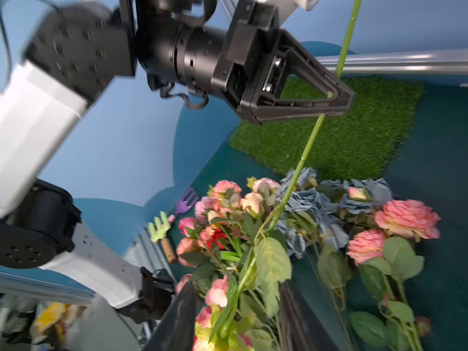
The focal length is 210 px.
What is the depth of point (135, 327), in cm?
57.8
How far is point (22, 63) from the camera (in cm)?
18.3
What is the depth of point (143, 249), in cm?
73.3
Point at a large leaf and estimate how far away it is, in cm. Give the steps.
Position in the image: (370, 328)
Opposite edges: (360, 337), (379, 318)
Size in pixels = sqrt((379 - 360)**2 + (337 - 318)**2) = 27 px
True size ~ 3.8 cm
Distance from the camera = focal length * true size / size in pixels = 210 * 3.8 / 27 = 29.6 cm
